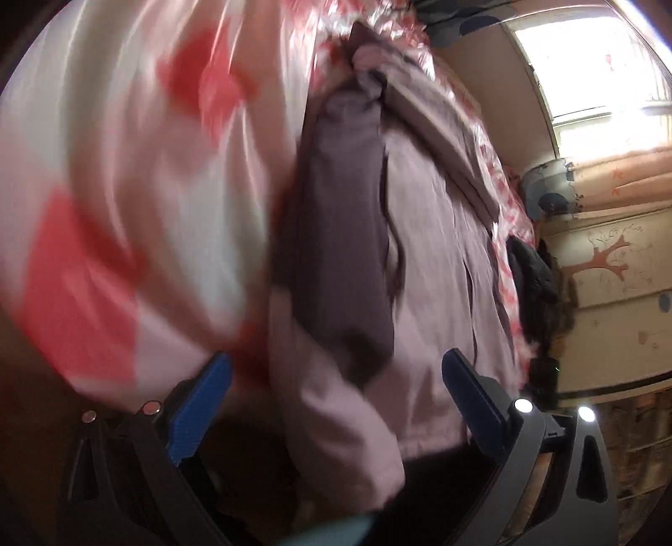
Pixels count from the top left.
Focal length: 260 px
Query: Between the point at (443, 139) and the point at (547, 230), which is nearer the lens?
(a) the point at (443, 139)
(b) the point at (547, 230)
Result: (a) the point at (443, 139)
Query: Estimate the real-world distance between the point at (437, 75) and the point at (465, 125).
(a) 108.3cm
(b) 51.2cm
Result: (b) 51.2cm
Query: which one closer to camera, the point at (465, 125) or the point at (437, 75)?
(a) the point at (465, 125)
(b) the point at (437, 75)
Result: (a) the point at (465, 125)
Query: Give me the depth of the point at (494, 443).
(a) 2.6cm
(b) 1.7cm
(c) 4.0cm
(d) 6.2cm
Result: (d) 6.2cm
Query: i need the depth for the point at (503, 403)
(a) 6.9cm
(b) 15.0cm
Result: (a) 6.9cm
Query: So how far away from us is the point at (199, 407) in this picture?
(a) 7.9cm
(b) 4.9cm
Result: (a) 7.9cm
